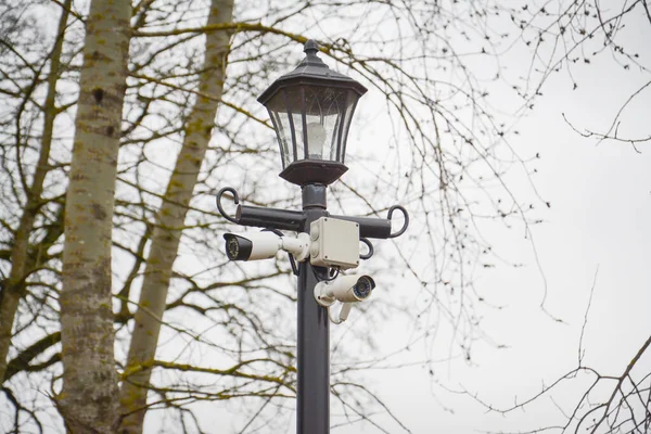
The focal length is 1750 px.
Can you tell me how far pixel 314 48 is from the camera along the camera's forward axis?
7605 millimetres

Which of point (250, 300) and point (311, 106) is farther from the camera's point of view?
point (250, 300)

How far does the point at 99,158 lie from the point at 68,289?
88 cm

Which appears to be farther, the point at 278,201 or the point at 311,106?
the point at 278,201

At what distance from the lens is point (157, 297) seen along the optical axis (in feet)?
44.1

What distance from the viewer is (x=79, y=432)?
8758mm

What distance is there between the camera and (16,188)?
1434 centimetres

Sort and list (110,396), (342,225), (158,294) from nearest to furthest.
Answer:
(342,225) < (110,396) < (158,294)

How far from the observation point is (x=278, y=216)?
6930 millimetres

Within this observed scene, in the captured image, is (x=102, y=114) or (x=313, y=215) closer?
(x=313, y=215)

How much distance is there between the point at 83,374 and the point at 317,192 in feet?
7.86

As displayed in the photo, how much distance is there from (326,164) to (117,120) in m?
3.35

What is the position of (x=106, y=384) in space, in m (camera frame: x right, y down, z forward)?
(-1.13, 0.86, 9.04)

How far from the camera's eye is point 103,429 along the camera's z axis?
8.85 meters

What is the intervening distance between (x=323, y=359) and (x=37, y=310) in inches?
302

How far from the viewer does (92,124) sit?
9.87 m

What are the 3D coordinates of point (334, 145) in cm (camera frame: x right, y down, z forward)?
(4, -29, 713)

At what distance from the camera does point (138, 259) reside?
15687 millimetres

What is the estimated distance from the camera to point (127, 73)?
1045 cm

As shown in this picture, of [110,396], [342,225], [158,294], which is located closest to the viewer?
[342,225]

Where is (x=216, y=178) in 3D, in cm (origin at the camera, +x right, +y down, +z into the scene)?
(-96, -34, 1548)

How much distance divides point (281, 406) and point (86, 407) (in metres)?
4.32

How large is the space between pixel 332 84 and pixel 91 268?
2758 mm
